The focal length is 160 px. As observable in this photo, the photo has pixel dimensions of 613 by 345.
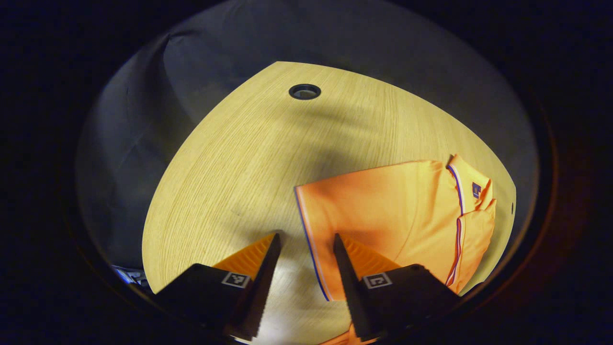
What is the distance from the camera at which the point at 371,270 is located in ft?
0.255

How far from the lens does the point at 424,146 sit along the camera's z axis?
19.1cm

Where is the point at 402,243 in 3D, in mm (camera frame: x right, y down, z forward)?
(114, 91, 141)

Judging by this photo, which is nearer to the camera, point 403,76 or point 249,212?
point 249,212

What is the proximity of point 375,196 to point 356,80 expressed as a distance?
0.272 m

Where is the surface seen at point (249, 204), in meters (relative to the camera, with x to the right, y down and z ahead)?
(-0.063, 0.036, 0.160)

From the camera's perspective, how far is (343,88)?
23.6cm

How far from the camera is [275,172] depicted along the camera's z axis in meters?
0.174

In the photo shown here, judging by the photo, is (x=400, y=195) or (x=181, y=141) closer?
(x=400, y=195)

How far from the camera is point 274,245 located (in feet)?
0.412

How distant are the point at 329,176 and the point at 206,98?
0.466 m

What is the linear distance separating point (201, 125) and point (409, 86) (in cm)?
43.6

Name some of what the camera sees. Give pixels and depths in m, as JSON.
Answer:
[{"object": "table", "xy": [225, 182], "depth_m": 0.169}, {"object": "shirt", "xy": [397, 211], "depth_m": 0.156}]

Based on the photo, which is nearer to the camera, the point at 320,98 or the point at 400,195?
the point at 400,195

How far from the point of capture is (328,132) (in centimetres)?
19.5

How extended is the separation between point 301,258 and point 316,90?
281 millimetres

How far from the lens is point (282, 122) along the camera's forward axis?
0.201 m

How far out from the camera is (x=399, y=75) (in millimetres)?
218
